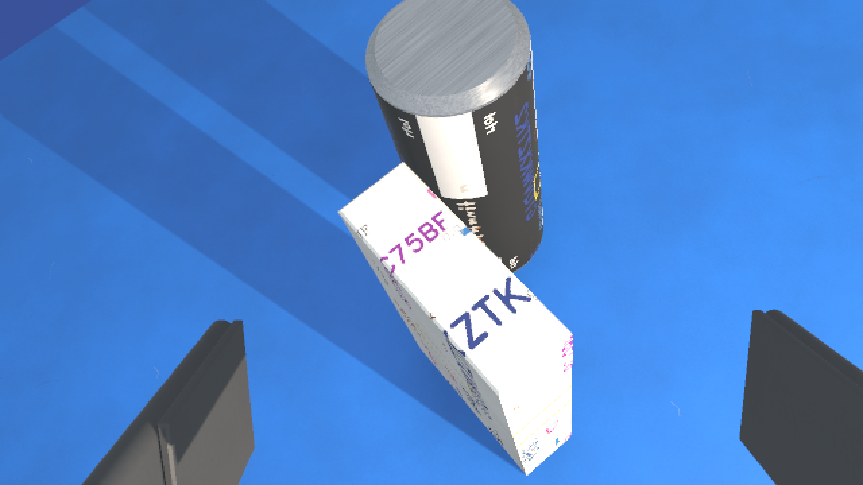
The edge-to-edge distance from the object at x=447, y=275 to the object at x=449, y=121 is 17 millimeters.
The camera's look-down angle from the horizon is 62°.
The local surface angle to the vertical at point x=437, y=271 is 90°.
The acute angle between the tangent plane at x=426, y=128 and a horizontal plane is 90°.
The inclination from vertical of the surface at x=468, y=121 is 0°.
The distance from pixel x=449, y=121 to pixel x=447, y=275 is 53 millimeters.
